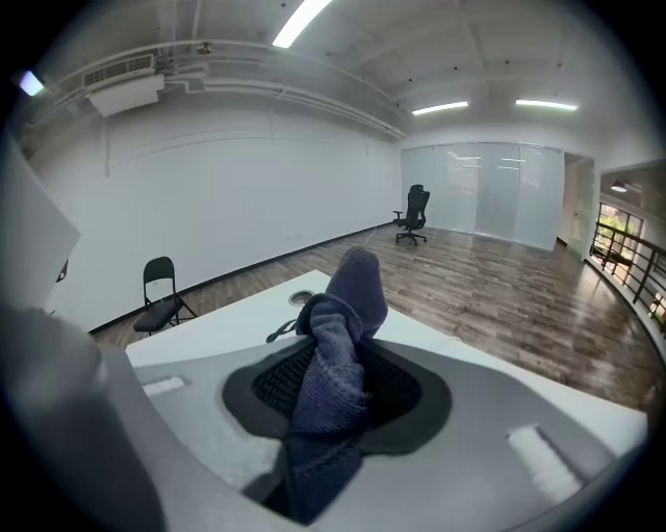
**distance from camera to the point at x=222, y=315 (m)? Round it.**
Approximately 0.31 metres.

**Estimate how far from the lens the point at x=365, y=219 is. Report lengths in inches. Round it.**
Approximately 146 inches.

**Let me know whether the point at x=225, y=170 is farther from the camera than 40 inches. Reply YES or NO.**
YES.

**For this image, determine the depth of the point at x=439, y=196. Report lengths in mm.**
Approximately 3384 millimetres.

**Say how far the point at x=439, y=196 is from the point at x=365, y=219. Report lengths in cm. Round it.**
Approximately 202 centimetres.

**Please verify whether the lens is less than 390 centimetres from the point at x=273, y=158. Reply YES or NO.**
YES.

